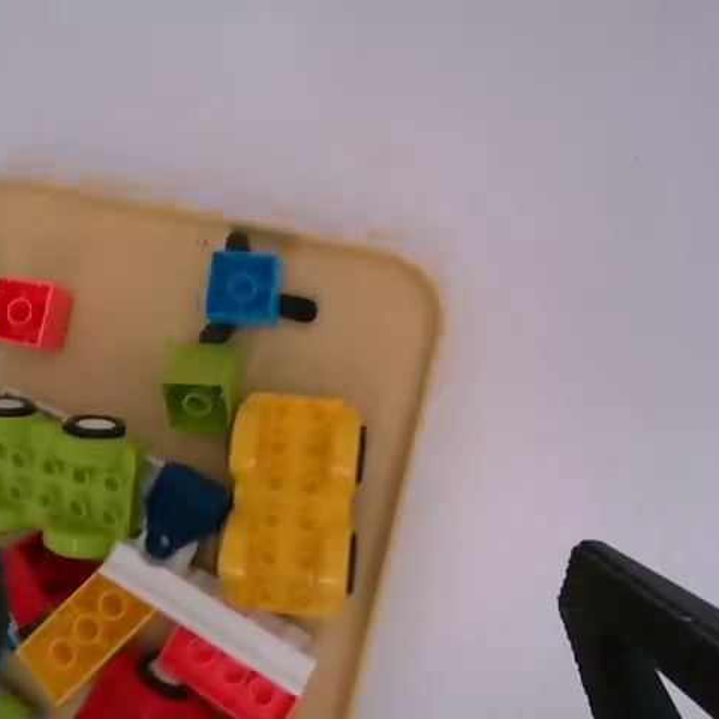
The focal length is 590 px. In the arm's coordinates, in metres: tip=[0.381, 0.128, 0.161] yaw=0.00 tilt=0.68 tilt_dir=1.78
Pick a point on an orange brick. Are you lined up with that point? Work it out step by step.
Orange brick: pixel (87, 637)
Where the gripper would land if it went straight down: (349, 521)
Error right in the image ~ -0.120 m
Error up in the image ~ -0.051 m
Image right, in the arm's axes = (cos(yaw), sin(yaw)) = (cos(0.00), sin(0.00)) = (1.000, 0.000)
Image up, in the arm's axes = (-sin(yaw), cos(yaw)) = (0.000, 1.000)
Move = error right * image right + error up * image up = -0.120 * (1.000, 0.000) + (-0.051) * (0.000, 1.000) = (-0.120, -0.051) m
New position = tip + move = (0.381, 0.128) + (-0.120, -0.051) = (0.261, 0.077) m
Distance to move = sqrt((-0.120)**2 + (-0.051)**2) = 0.130 m
Lined up (within 0.02 m)? 0.130 >= 0.02, so no
